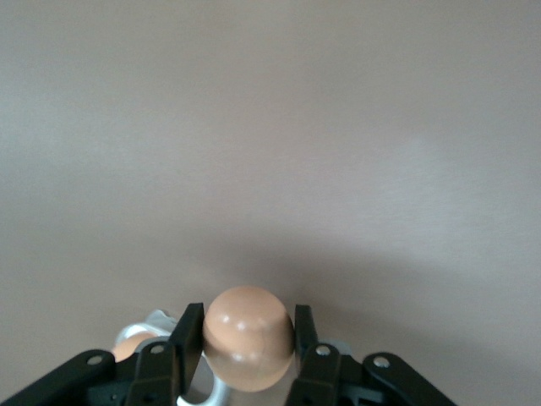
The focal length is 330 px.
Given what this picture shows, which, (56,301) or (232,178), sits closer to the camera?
(232,178)

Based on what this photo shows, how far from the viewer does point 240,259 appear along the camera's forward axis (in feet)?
0.943

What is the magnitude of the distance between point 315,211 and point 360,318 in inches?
3.59

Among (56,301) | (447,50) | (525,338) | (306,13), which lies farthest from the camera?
(56,301)

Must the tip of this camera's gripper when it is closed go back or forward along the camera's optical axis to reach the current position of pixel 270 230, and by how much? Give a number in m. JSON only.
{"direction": "forward", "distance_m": 0.118}

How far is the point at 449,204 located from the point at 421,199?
2.0 cm

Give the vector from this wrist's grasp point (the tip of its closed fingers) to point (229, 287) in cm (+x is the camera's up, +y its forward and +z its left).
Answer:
(-1.3, 12.4, 2.7)

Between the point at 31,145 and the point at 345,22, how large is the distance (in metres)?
0.368

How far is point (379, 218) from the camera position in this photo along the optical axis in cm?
25.7

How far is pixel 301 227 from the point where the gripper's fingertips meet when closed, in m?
0.123

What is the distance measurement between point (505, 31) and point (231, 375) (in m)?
0.299

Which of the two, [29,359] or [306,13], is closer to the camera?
[306,13]

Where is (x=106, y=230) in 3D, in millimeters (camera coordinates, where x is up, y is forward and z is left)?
(-27, 333, 169)

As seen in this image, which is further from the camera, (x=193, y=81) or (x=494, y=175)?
(x=193, y=81)

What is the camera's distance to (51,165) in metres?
0.365

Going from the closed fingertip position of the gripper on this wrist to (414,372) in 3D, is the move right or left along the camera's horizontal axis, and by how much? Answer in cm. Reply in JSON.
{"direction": "right", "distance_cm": 5.6}

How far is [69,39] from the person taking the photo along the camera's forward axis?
0.378 metres

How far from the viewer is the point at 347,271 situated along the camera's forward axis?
26.0 cm

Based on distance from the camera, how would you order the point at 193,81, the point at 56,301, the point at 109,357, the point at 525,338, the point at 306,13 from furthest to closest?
1. the point at 56,301
2. the point at 193,81
3. the point at 306,13
4. the point at 525,338
5. the point at 109,357

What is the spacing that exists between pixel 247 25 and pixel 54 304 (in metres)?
0.347

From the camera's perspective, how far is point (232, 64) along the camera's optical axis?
311 mm

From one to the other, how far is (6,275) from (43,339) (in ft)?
0.296

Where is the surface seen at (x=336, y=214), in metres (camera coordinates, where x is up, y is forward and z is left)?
(-0.008, 0.267, -0.052)

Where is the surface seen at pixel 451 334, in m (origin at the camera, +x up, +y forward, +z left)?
(-0.094, 0.234, -0.129)

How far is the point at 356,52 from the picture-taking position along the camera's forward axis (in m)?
0.277

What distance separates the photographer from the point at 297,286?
271 millimetres

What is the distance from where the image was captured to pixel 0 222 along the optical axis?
14.92 inches
